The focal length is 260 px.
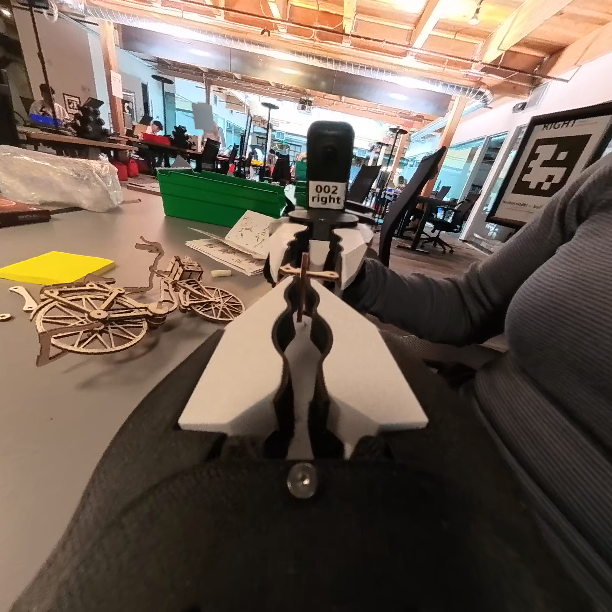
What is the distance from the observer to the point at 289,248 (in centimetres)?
18.0

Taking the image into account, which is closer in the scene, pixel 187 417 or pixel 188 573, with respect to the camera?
pixel 188 573

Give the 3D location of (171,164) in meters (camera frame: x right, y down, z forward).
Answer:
(-2.153, -2.266, 4.115)

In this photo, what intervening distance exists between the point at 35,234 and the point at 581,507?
2.225 ft

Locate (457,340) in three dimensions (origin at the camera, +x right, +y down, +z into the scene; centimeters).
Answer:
(22.7, 5.1, 38.6)

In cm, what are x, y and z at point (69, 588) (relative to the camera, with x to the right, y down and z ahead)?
(-3.6, 4.3, 3.9)

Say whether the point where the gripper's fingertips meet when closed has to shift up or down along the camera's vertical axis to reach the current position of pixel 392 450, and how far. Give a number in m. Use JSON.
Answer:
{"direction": "down", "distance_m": 0.048}

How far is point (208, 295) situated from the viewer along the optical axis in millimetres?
297

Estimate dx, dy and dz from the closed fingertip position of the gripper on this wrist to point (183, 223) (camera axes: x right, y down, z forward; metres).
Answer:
(-0.286, -0.177, 0.448)

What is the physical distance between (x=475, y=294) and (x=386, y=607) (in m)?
0.406

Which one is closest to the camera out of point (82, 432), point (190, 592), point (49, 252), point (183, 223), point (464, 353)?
point (190, 592)

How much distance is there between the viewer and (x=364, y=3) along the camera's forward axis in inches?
168.45

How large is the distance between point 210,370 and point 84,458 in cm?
13.2

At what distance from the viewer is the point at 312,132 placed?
0.236 metres

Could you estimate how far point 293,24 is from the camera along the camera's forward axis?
4.464 meters

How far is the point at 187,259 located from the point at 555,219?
41.2cm

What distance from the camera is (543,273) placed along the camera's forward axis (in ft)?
0.781

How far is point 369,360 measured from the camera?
0.082 meters

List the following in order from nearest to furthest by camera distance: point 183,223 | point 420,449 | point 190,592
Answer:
1. point 190,592
2. point 420,449
3. point 183,223

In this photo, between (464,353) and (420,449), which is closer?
(420,449)

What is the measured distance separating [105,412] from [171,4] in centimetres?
759.3

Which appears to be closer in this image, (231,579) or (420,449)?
(231,579)

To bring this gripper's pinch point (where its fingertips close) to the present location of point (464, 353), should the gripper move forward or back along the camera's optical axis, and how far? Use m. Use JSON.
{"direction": "forward", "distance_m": 0.310}

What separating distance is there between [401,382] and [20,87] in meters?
7.849

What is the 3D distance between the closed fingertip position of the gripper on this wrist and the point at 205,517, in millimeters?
120

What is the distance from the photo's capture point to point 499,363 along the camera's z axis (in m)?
0.283

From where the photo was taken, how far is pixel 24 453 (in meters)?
0.140
